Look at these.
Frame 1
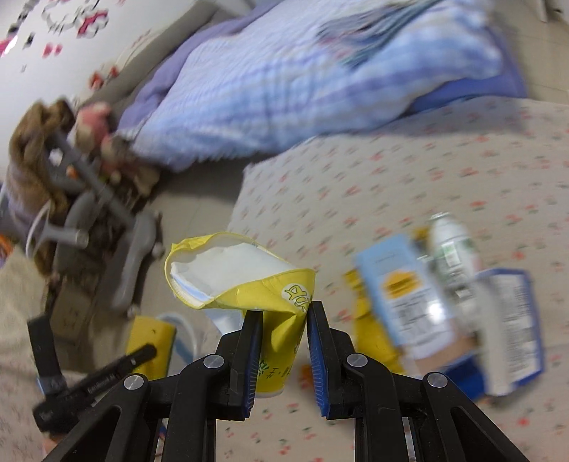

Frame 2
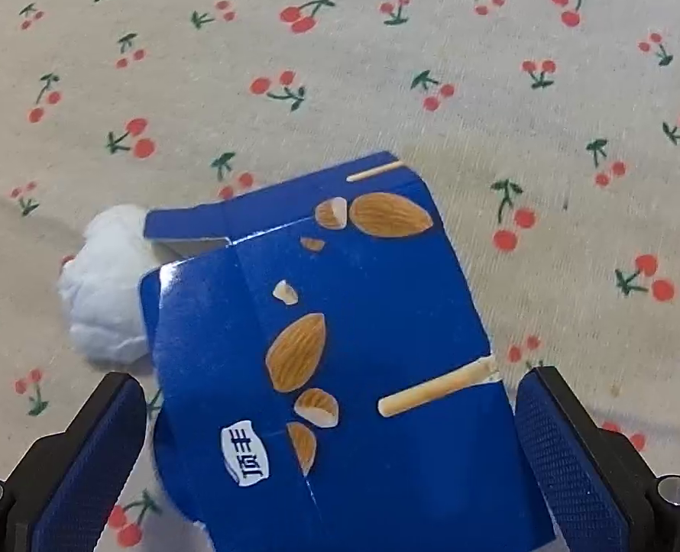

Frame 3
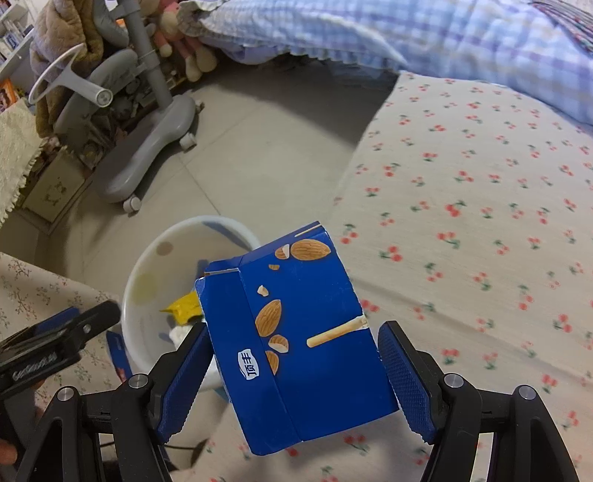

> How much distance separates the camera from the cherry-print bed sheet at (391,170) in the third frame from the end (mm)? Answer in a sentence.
From the lens, the cherry-print bed sheet at (391,170) in the third frame from the end is about 310 millimeters away.
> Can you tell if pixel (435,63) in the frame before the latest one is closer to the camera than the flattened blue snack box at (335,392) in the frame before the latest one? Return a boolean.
False
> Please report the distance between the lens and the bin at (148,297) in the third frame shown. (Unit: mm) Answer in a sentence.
From the lens, the bin at (148,297) in the third frame shown is about 303 millimeters away.
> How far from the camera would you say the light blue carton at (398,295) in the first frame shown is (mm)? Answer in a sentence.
In camera coordinates, the light blue carton at (398,295) in the first frame shown has a depth of 182 millimeters.
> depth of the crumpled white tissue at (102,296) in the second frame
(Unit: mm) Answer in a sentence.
The z-distance from the camera to the crumpled white tissue at (102,296) in the second frame is 127 millimeters.
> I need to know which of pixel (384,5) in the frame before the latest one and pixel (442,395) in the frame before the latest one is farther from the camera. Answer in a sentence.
Of pixel (384,5) in the frame before the latest one and pixel (442,395) in the frame before the latest one, the more distant from the viewpoint is pixel (384,5) in the frame before the latest one.
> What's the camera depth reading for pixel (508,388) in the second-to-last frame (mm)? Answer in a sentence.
The range from the camera to pixel (508,388) in the second-to-last frame is 134 millimeters.
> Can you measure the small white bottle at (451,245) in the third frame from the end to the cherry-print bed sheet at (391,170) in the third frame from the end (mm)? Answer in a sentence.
The cherry-print bed sheet at (391,170) in the third frame from the end lies at a distance from the small white bottle at (451,245) in the third frame from the end of about 145 millimeters.
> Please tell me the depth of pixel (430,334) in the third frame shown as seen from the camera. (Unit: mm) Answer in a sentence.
From the look of it, pixel (430,334) in the third frame shown is 161 millimeters from the camera.
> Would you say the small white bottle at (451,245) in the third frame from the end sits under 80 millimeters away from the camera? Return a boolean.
False
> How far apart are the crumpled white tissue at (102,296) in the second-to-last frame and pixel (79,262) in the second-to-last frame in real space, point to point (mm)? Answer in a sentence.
The distance from the crumpled white tissue at (102,296) in the second-to-last frame to pixel (79,262) in the second-to-last frame is 12 millimeters.
